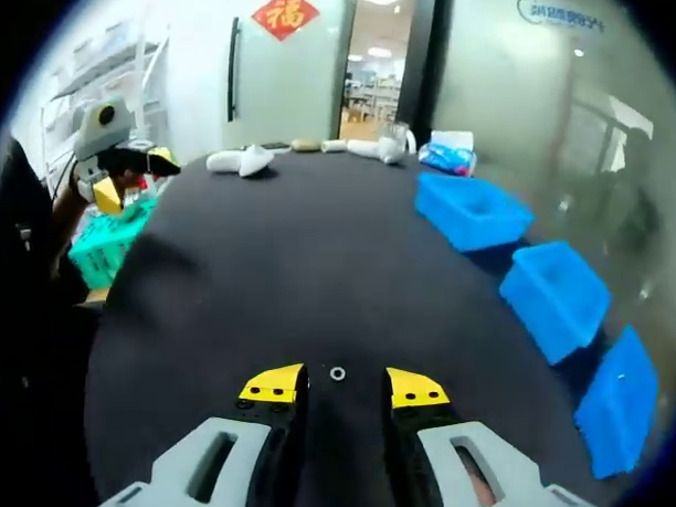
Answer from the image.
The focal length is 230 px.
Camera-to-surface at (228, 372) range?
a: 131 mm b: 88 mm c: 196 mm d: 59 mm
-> a
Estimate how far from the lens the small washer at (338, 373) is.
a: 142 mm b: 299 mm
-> a
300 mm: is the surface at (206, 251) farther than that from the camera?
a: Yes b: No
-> b
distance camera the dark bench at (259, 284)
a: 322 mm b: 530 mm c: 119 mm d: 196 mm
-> d
